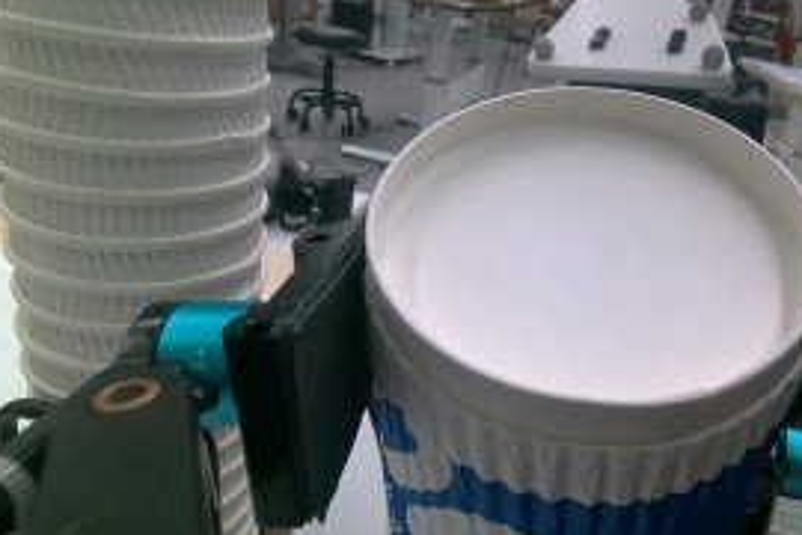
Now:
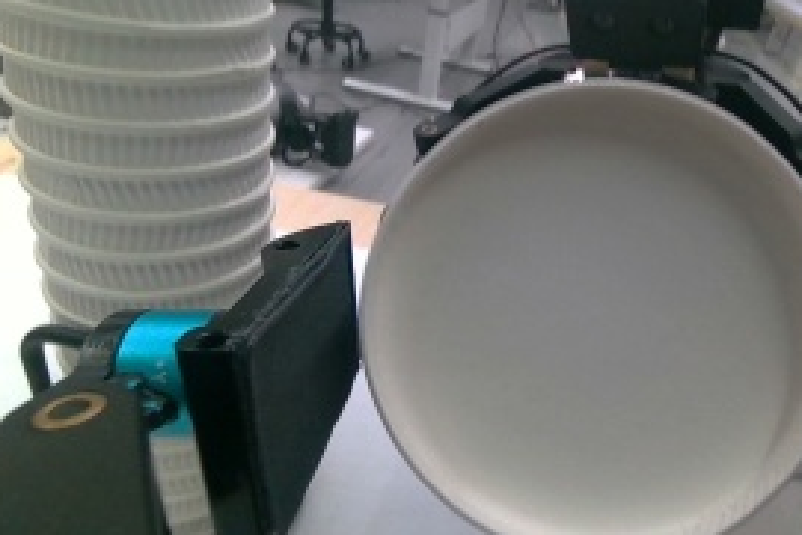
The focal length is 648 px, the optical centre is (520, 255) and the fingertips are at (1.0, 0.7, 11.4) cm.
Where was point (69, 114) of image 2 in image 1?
[58, 183]
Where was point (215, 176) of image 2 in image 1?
[205, 244]
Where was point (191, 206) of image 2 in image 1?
[179, 275]
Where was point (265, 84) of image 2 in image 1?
[259, 152]
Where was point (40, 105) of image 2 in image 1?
[29, 174]
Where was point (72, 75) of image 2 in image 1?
[63, 145]
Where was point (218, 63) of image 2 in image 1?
[211, 132]
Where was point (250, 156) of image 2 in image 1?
[242, 223]
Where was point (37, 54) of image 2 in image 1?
[28, 124]
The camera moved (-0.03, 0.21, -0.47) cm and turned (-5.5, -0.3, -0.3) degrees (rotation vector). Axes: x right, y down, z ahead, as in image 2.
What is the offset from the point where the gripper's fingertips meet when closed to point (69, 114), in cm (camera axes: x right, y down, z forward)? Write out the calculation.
In image 1: (58, 183)
Lens distortion: small
Corrected for the turn = (58, 183) rotated by (5.5, 0.3, 0.3) degrees = (56, 117)
Parallax in x = 56 - 69 = -13 px
Pixels from centre = 56 - 520 = -464 px
Depth = (focal length · move right - pixels from centre · move ahead) / parallax = (648 · (-0.03) - (-464) · (-0.47)) / (-13) = (-19.44 - 218.08) / (-13) = -237.52 / (-13) = 18.3 cm
Right of the camera = (x - centre x) · depth / focal length = (69 - 520) · 18.3 / 648 = -12.7 cm
Down from the camera = (y - centre y) · depth / focal length = (114 - 255) · 18.3 / 648 = -4.0 cm
Offset = (right, down, depth) - fingertips = (-12.7, -4.0, 18.3) - (1.0, 0.7, 11.4) = (-13.7, -4.7, 6.9) cm
If I closed now, would that point be between the fingertips? no
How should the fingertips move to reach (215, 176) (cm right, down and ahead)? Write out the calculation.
In image 1: (205, 244)
Lens distortion: small
Corrected for the turn = (205, 244) rotated by (5.5, 0.3, 0.3) degrees = (207, 180)
Parallax in x = 207 - 215 = -8 px, too small to triangulate
Depth by eye ≈ 20.7 cm
Right of the camera = (x - centre x) · depth / focal length = (215 - 520) · 20.7 / 648 = -9.7 cm
Down from the camera = (y - centre y) · depth / focal length = (176 - 255) · 20.7 / 648 = -2.5 cm
Offset = (right, down, depth) - fingertips = (-9.7, -2.5, 20.7) - (1.0, 0.7, 11.4) = (-10.7, -3.2, 9.3) cm
If I closed now, would that point be between the fingertips? no
